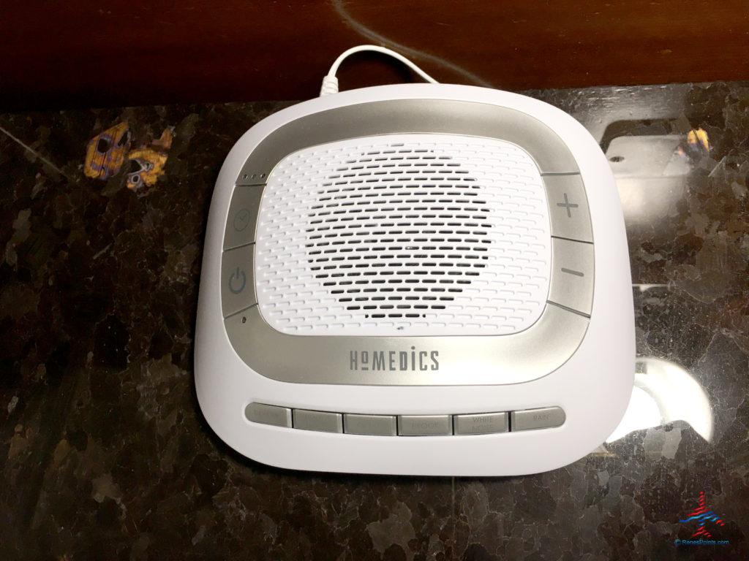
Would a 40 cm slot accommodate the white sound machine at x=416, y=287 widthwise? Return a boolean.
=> True
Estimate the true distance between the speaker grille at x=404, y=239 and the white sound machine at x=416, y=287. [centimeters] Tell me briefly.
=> My estimate is 1.8 cm.
